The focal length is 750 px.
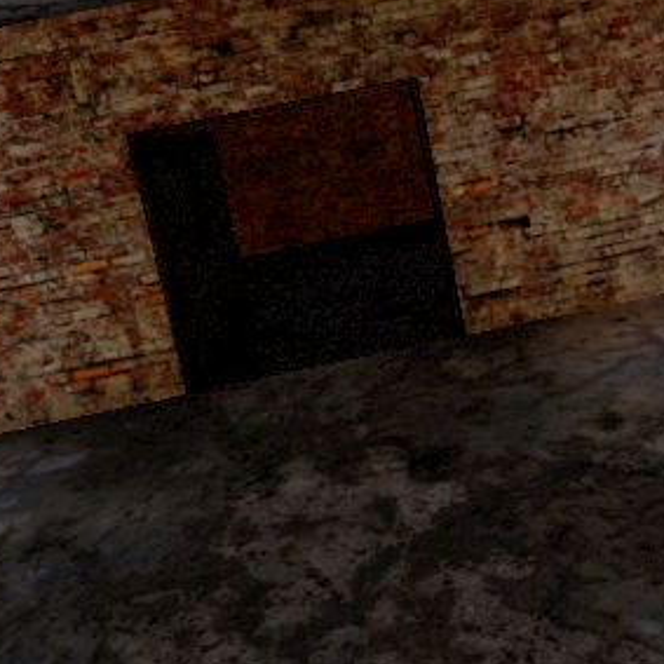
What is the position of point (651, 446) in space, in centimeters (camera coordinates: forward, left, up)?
(376, -160, -55)

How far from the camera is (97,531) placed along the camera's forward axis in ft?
14.2

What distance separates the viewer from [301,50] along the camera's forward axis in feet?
19.1

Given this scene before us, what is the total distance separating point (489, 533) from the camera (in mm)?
3368

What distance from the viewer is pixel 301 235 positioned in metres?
15.2

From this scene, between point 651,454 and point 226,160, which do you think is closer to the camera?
point 651,454

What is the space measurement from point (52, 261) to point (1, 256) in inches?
16.1

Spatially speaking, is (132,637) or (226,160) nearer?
(132,637)

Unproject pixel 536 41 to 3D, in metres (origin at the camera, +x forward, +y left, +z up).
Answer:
(5.78, -1.68, 2.40)

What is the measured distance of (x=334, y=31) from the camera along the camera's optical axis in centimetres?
578

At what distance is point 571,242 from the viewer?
20.3ft

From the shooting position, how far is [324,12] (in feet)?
18.8

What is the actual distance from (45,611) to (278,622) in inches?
46.4

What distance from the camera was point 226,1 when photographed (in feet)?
18.8

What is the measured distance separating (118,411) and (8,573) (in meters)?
2.44

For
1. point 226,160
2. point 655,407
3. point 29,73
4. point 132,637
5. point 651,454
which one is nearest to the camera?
point 132,637

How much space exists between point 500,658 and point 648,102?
4.89 meters

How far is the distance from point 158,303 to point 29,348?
1.11 meters

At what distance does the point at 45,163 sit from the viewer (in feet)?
19.8

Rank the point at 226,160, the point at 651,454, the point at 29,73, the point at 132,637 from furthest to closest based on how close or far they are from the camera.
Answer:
1. the point at 226,160
2. the point at 29,73
3. the point at 651,454
4. the point at 132,637

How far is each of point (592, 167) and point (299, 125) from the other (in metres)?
9.46

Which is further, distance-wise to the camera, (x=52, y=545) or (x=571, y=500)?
(x=52, y=545)

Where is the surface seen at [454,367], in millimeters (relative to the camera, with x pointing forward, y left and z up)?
(5637, -926, -223)
